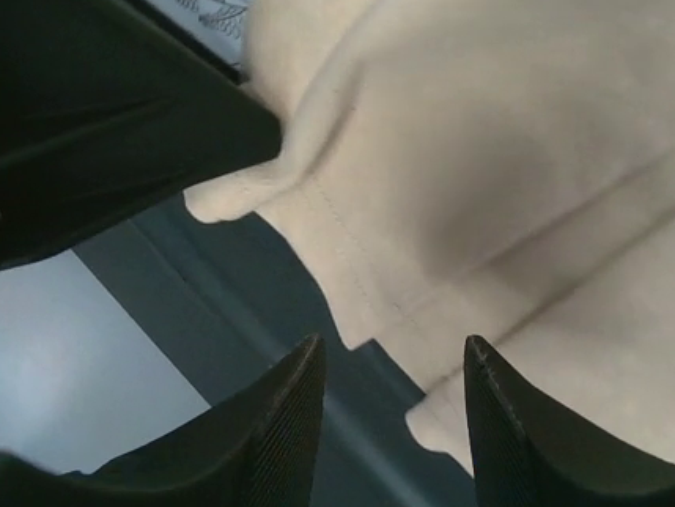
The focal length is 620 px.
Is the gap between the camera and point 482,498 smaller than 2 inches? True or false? false
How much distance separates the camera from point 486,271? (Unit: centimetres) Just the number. 16.6
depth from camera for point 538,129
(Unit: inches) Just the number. 5.5
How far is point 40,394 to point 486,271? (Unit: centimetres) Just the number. 36.2
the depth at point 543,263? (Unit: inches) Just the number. 6.1
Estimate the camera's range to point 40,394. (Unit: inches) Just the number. 16.8
